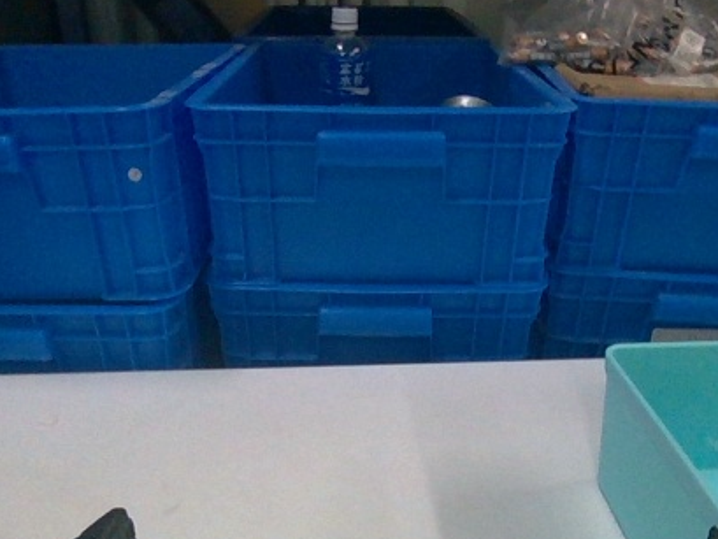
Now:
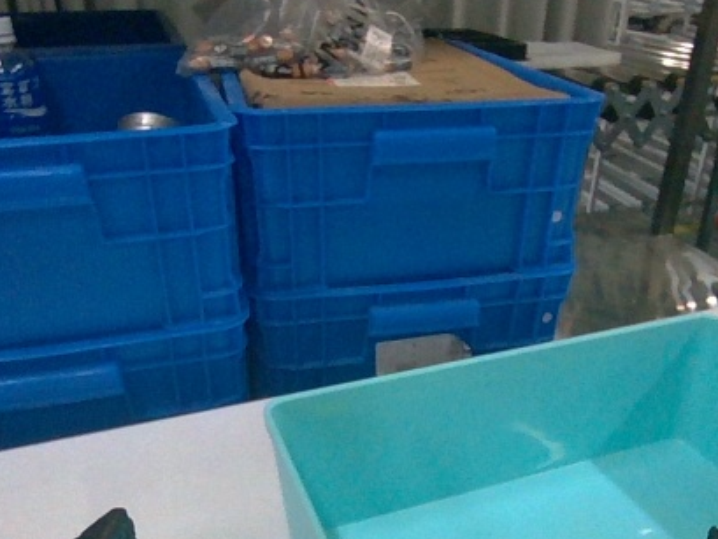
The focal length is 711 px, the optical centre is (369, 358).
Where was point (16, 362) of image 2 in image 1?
[352, 296]
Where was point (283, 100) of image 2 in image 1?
[614, 92]
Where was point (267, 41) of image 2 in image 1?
[582, 38]
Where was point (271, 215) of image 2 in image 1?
[583, 195]
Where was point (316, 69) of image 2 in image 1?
[627, 66]
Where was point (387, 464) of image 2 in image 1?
[695, 423]
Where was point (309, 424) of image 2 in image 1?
[639, 372]
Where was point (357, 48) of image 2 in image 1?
[668, 48]
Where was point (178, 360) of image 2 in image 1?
[480, 315]
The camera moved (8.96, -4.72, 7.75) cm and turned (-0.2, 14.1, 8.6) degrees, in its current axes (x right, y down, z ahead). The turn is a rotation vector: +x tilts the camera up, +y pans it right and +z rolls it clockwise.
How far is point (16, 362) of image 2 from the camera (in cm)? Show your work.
Match in image 1: (352, 296)
Lens distortion: small
Corrected for the turn = (352, 296) rotated by (0.2, -14.1, -8.6) degrees = (163, 308)
Disparity in x = 163 - 16 = 147 px
Pixels from centre = 163 - 369 = -206 px
Depth = (focal length * move right - pixels from centre * move ahead) / disparity = (711 * 8.96 - (-206) * 7.75) / 147 = (6370.56 - (-1596.5)) / 147 = 7967.06 / 147 = 54.2 cm
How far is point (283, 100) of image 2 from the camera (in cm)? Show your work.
Match in image 1: (614, 92)
Lens distortion: small
Corrected for the turn = (614, 92) rotated by (0.2, -14.1, -8.6) degrees = (391, 82)
Disparity in x = 391 - 283 = 108 px
Pixels from centre = 391 - 369 = 22 px
Depth = (focal length * move right - pixels from centre * move ahead) / disparity = (711 * 8.96 - 22 * 7.75) / 108 = (6370.56 - 170.5) / 108 = 6200.06 / 108 = 57.4 cm
